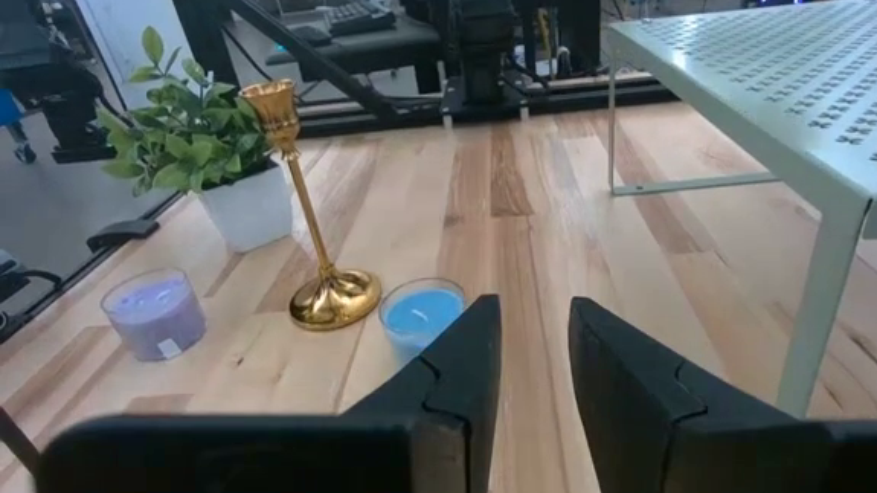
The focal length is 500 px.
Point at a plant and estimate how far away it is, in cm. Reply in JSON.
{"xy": [191, 145], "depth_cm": 36.1}
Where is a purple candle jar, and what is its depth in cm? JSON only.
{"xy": [150, 306], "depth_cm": 33.1}
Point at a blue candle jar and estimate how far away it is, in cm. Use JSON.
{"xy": [421, 306], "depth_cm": 29.4}
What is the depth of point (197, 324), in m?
0.346
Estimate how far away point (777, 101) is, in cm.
19.9
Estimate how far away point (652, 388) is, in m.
0.065
